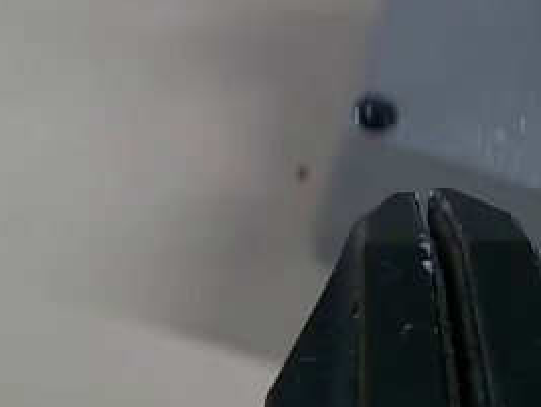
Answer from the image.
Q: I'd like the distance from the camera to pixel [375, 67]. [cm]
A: 13cm
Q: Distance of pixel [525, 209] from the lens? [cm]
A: 13cm
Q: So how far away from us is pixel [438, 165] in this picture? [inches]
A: 5in
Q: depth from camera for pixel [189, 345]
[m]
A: 0.16m
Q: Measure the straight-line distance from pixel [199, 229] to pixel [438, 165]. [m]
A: 0.06m
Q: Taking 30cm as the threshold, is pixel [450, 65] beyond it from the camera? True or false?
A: false
